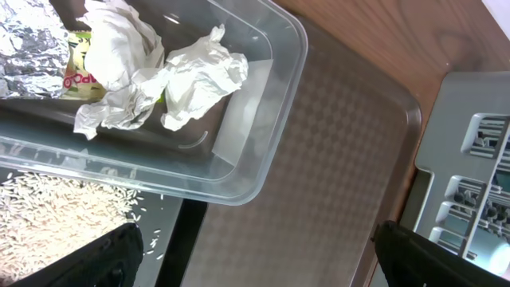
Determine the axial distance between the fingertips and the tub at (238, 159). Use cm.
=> 10.7 centimeters
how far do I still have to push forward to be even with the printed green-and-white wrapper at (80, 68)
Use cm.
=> 12.4 centimeters
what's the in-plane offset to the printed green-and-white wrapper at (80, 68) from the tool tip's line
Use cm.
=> Left: 13.0 centimeters; up: 3.9 centimeters
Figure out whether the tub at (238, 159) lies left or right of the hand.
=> Left
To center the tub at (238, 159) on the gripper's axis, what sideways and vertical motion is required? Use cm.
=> Left: 1.4 centimeters; down: 2.9 centimeters
